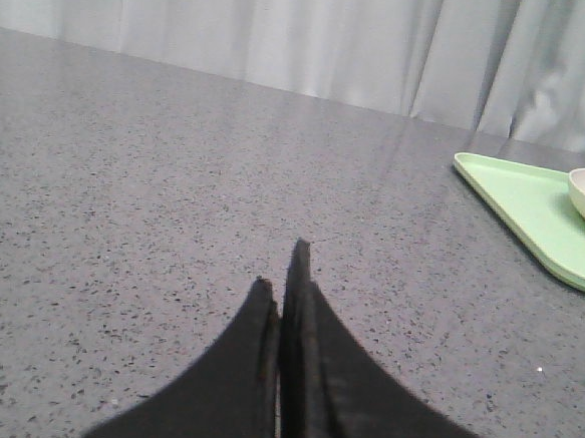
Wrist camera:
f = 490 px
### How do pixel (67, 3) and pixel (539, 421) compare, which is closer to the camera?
pixel (539, 421)

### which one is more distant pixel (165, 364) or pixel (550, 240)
pixel (550, 240)

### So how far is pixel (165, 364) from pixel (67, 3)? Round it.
roughly 25 in

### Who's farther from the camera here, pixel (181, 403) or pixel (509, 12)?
pixel (509, 12)

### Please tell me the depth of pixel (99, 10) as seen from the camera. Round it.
roughly 27 in

